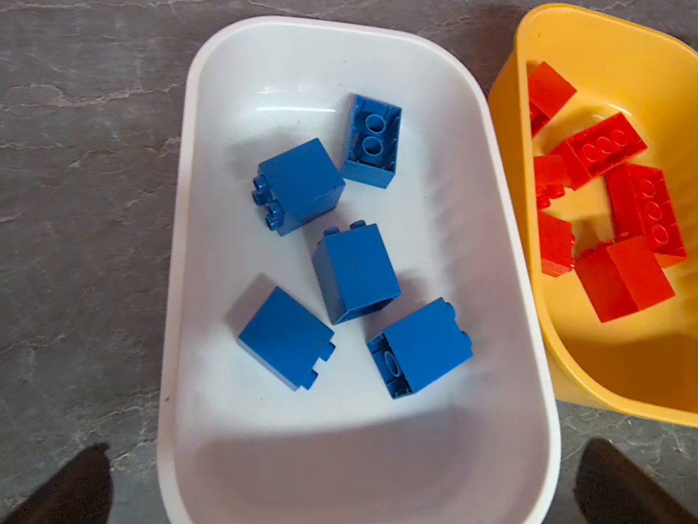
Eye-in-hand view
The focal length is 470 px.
If the red bricks were pushed sideways toward the image's nearest edge, would it go right or left? -> Right.
Turning the picture 90 degrees clockwise into portrait, which half would hold the red bricks, the top or bottom? -> Bottom.
